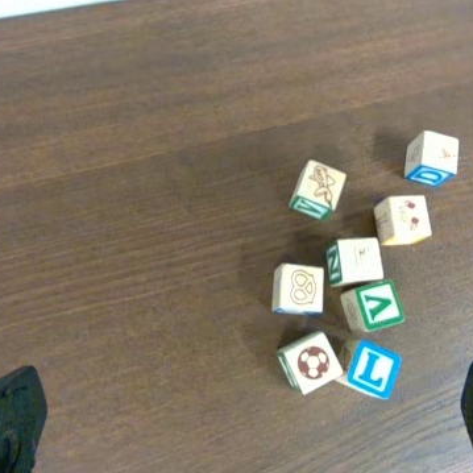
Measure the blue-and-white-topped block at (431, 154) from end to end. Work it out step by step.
Real size ~ 4.2 cm
Edge pixels: (428, 185), (435, 132)
Size in the image = sqrt((435 - 428)**2 + (185 - 132)**2) = 53 px
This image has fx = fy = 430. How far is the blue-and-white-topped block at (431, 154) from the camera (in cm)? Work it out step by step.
Depth = focal length * real size / size in the image = 430 * 4.2 / 53 = 34.1 cm
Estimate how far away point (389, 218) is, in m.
0.318
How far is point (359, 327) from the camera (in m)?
0.299
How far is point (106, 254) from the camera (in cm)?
30.9
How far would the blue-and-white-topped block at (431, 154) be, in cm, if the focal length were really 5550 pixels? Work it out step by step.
Depth = focal length * real size / size in the image = 5550 * 4.2 / 53 = 439.8 cm
